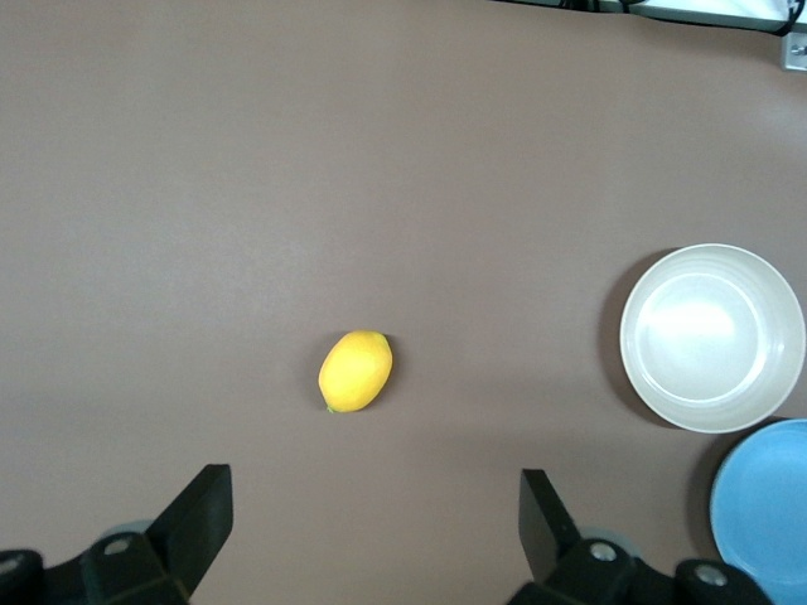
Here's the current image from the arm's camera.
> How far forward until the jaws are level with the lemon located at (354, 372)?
The remaining forward travel before the fingers are even with the lemon located at (354, 372) is 298 millimeters.
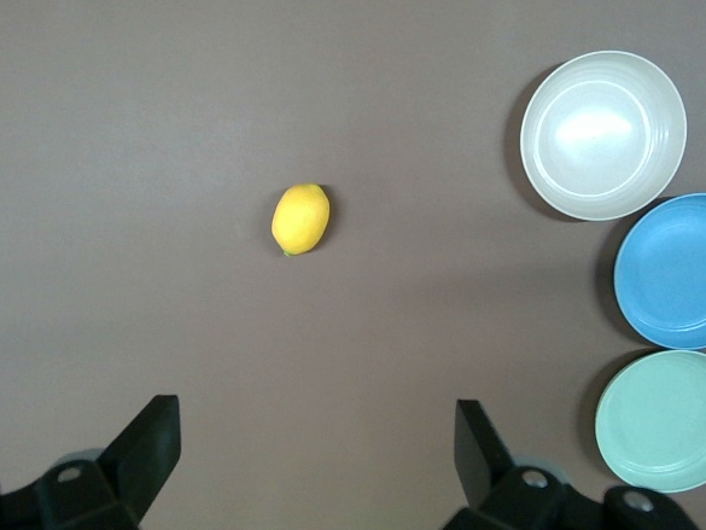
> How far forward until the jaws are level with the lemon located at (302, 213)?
The remaining forward travel before the fingers are even with the lemon located at (302, 213) is 379 millimeters.
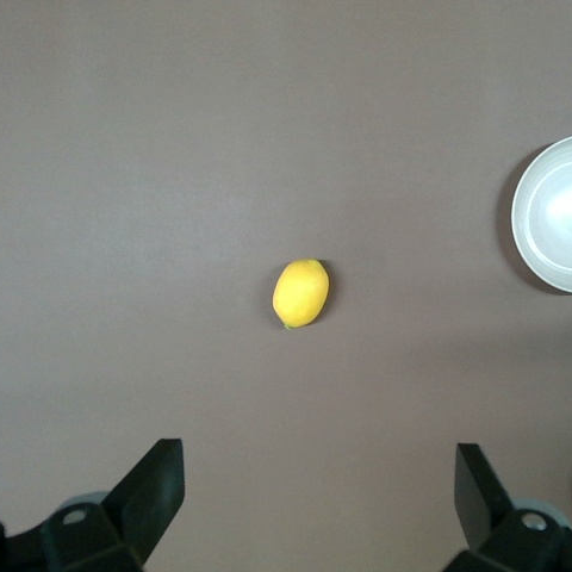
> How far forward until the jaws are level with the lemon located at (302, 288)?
The remaining forward travel before the fingers are even with the lemon located at (302, 288) is 388 millimeters.
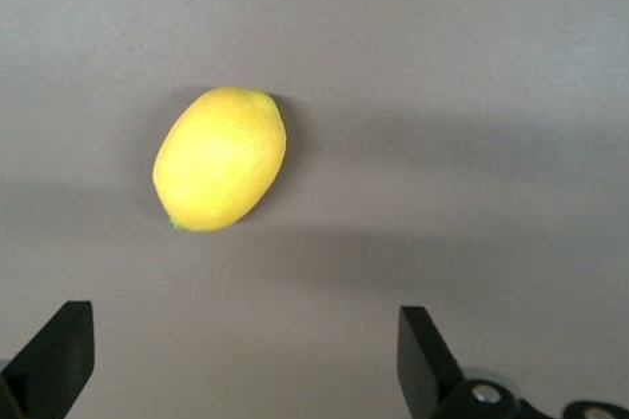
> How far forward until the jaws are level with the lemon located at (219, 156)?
The remaining forward travel before the fingers are even with the lemon located at (219, 156) is 105 millimeters.
